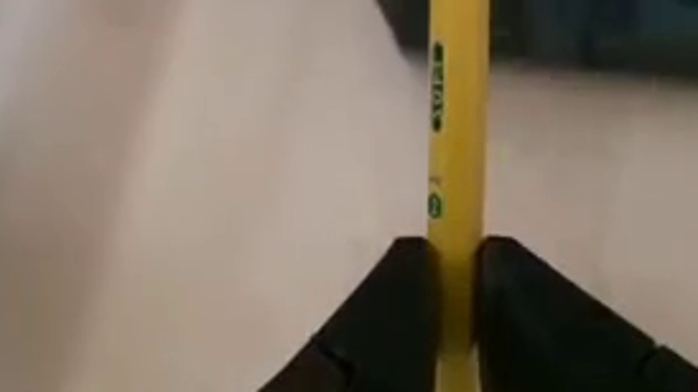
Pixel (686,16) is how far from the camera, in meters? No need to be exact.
0.22 meters

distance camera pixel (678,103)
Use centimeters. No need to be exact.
22 centimeters

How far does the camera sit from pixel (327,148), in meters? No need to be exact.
0.24 meters

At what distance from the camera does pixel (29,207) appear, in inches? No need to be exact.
10 inches

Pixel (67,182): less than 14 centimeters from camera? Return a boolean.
false

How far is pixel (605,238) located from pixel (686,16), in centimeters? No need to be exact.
6 centimeters

